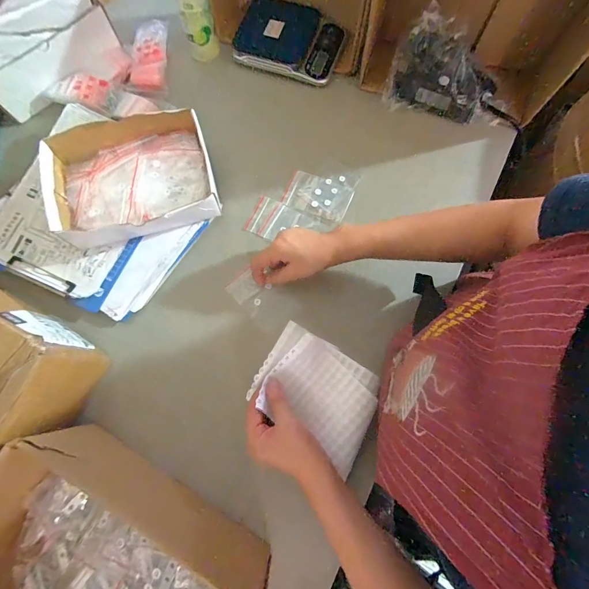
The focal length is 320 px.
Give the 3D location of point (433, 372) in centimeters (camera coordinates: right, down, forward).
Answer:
(12.5, 7.0, 29.0)

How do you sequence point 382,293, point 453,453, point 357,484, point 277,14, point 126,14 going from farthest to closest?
point 126,14 > point 277,14 > point 382,293 > point 357,484 > point 453,453

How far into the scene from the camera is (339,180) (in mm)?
566

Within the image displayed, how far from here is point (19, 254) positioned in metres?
0.512

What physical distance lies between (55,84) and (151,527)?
0.753m

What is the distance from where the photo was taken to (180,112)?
0.522 metres

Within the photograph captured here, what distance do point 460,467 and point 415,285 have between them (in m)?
0.310

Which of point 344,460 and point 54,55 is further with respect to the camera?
point 54,55

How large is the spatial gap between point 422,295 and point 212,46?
2.040 ft

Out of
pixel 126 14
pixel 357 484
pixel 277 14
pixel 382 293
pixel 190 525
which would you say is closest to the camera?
pixel 190 525

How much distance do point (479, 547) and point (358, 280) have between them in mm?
373

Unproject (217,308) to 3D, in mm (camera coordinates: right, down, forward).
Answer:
(-122, 21, 509)

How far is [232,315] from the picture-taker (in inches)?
20.10

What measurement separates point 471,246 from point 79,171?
606 mm

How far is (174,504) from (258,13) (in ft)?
2.900

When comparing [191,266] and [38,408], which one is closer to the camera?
[38,408]

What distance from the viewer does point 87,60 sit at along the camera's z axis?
60.9 cm

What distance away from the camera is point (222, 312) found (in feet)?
1.671

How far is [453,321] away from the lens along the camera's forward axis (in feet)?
1.033

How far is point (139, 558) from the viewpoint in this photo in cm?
36.9

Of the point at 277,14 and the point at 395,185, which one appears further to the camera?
the point at 277,14

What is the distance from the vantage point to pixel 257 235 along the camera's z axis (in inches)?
21.20

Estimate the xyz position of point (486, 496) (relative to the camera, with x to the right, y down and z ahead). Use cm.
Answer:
(12.1, 12.7, 20.3)
